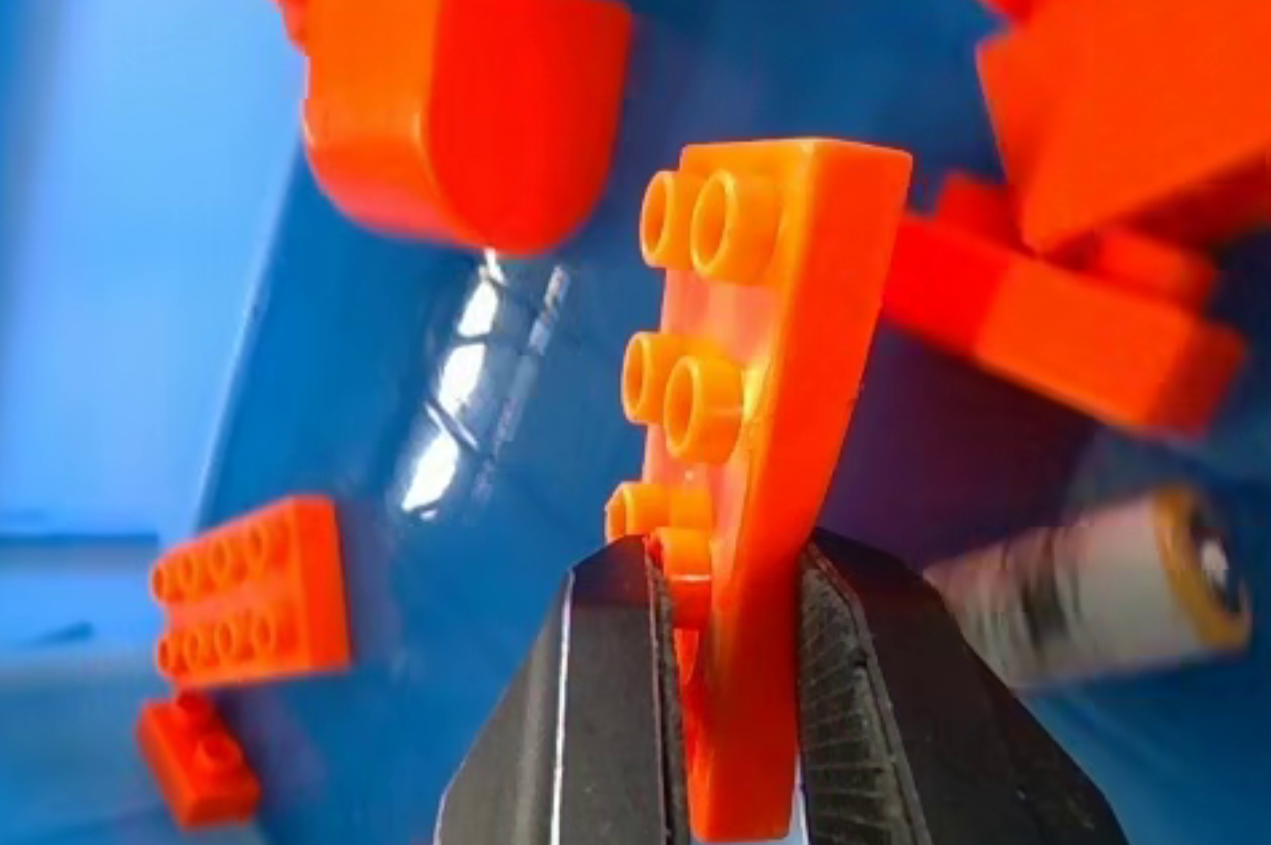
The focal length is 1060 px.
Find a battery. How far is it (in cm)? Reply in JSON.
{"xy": [1090, 581], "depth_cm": 9.2}
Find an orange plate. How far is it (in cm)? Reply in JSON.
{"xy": [763, 442], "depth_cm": 8.9}
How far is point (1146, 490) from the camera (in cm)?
9.3
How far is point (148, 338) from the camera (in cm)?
21.5
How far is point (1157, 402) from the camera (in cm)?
8.5
